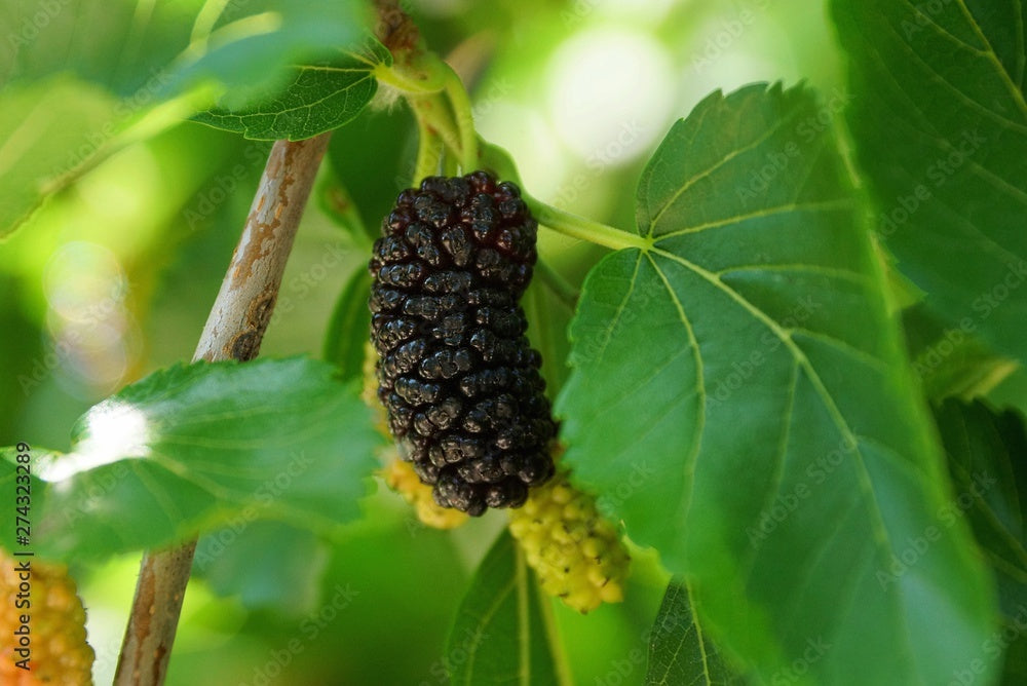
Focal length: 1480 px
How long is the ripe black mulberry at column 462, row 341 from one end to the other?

Approx. 1.0 in.

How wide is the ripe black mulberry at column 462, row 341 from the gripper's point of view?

Approx. 0.4 in.

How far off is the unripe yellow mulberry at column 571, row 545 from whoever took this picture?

Approx. 4.6 in.

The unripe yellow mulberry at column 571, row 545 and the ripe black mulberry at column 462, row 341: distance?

Approx. 0.8 in.

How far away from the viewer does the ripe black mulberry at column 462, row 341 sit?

Approx. 4.3 in.

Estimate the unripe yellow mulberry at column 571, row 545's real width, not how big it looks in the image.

Approx. 0.3 in.

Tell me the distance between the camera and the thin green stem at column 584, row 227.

Approx. 4.5 in.

